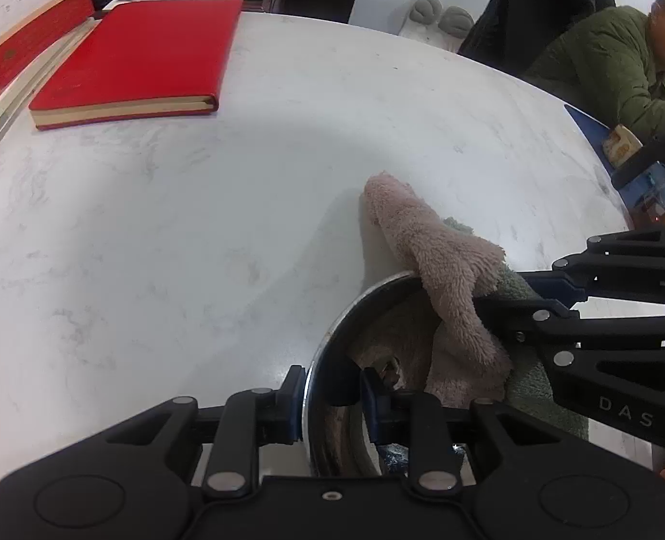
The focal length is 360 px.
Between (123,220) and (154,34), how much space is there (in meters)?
0.235

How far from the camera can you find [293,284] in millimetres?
206

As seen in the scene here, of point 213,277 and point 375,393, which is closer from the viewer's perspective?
point 375,393

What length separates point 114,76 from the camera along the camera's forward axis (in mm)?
237

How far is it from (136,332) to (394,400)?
0.468 feet

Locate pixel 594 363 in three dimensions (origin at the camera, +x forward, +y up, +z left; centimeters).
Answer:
(8.8, -2.8, -8.2)

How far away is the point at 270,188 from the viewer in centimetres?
23.7

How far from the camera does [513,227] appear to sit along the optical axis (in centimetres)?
27.6

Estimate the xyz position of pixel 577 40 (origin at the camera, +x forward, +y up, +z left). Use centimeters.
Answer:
(60.5, 59.6, -61.4)

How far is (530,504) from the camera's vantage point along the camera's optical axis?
0.045 meters

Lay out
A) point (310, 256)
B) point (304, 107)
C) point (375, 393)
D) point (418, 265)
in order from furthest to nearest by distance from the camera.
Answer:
point (304, 107)
point (310, 256)
point (418, 265)
point (375, 393)

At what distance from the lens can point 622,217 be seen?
1.160 feet

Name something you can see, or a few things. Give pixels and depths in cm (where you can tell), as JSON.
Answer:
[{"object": "fluffy cloth", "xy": [440, 270], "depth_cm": 14.2}, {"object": "steel bowl", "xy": [372, 289]}, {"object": "white marble table", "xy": [132, 250], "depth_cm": 19.3}, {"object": "green jacket", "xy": [623, 58]}]

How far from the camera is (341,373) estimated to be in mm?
129

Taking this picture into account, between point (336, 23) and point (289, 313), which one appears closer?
point (289, 313)

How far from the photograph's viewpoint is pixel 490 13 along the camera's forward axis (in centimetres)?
91.3

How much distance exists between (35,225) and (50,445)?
0.146 metres

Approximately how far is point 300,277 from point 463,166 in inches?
7.47
